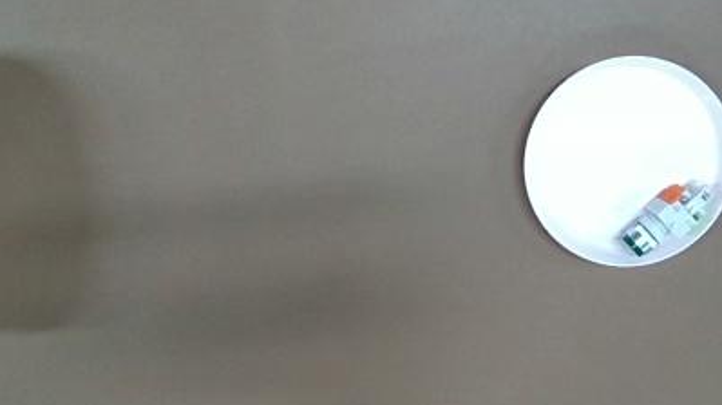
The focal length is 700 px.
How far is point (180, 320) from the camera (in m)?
0.65
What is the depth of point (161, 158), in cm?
62.6
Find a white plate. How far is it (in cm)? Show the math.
Location: (603, 141)
Edges: (629, 56), (629, 266)
Size in the image = 266 - 56 = 210 px
Physical size: about 18.5 cm
Distance = focal length * physical size / size in the image = 700 * 18.5 / 210 = 61.7 cm
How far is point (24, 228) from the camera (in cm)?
63.6
